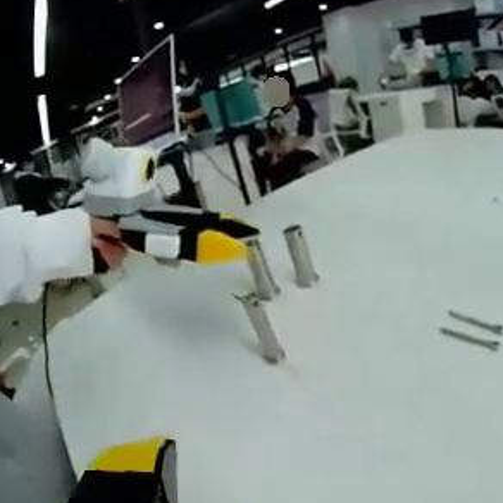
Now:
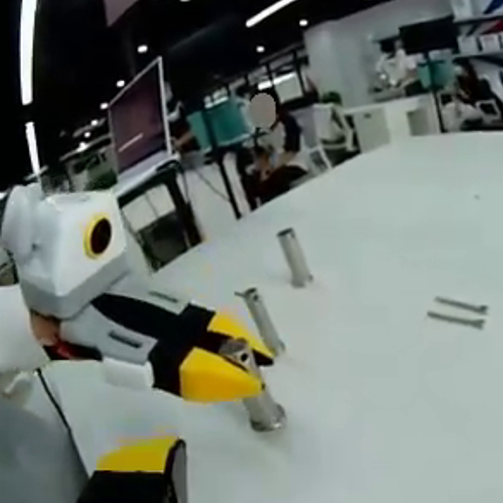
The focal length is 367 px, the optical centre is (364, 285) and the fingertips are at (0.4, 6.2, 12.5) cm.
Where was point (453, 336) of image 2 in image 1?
[466, 355]
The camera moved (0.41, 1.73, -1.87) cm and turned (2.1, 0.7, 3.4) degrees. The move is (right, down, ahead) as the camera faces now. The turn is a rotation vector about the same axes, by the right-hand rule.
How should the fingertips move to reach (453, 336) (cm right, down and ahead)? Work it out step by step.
In image 1: (466, 355)
Lens distortion: small
Without the rotation = (466, 355) rotated by (-2.1, -0.7, -3.4) degrees = (466, 363)
Shift in y = 363 - 336 = 27 px
Pixels from centre = 363 - 285 = 78 px
Depth = (focal length * move down - pixels from centre * move ahead) / shift = (367 * 1.73 - 78 * (-1.87)) / 27 = (634.91 - (-145.86)) / 27 = 780.77 / 27 = 28.9 cm
Right of the camera: about 7.2 cm
Down from the camera: about 4.1 cm
From the fingertips = (right, down, depth) - fingertips = (7.2, 4.1, 28.9) - (0.4, 6.2, 12.5) = (6.8, -2.1, 16.4) cm
Is that point where the fingertips would close? no
